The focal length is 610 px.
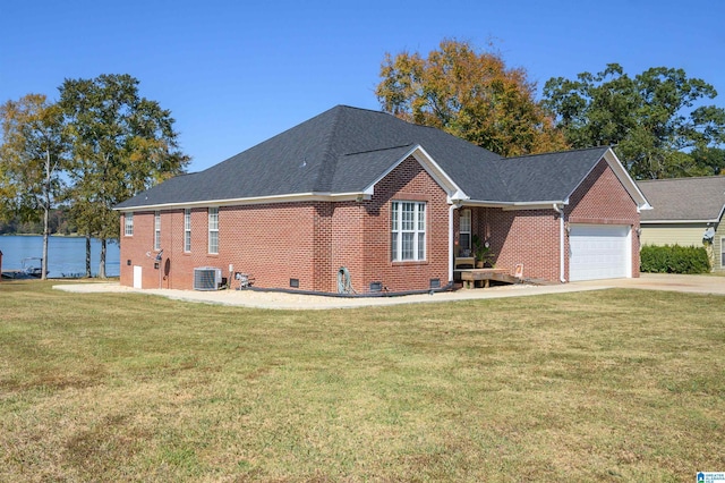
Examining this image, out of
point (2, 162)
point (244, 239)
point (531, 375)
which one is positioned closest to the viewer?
point (531, 375)

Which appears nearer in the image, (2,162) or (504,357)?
(504,357)

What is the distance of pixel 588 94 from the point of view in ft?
199

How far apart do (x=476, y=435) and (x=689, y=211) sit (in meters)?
33.7

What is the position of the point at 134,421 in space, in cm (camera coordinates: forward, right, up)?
(633, -235, -185)

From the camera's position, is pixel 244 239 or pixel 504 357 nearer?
pixel 504 357

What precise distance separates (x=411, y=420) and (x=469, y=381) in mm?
1885

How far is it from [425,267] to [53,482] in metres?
16.4

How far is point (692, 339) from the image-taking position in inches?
452

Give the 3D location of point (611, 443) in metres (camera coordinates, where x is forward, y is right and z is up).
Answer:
(5.76, 2.33, -1.90)

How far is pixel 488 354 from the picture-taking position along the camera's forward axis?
997cm

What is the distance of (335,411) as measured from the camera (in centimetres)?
672

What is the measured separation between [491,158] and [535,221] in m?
6.06

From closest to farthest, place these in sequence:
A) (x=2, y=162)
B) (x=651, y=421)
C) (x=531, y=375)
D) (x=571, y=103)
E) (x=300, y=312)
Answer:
1. (x=651, y=421)
2. (x=531, y=375)
3. (x=300, y=312)
4. (x=2, y=162)
5. (x=571, y=103)

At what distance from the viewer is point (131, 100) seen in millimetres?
54406

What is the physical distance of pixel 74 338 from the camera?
36.8 ft

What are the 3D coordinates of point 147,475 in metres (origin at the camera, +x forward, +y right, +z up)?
(4.97, -1.74, -1.89)

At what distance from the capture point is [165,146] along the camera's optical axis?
53.2 meters

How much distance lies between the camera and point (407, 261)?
66.1ft

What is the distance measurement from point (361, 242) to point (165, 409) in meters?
12.7

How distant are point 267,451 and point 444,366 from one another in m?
4.06

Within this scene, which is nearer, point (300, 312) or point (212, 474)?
point (212, 474)

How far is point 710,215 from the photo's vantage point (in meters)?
33.6
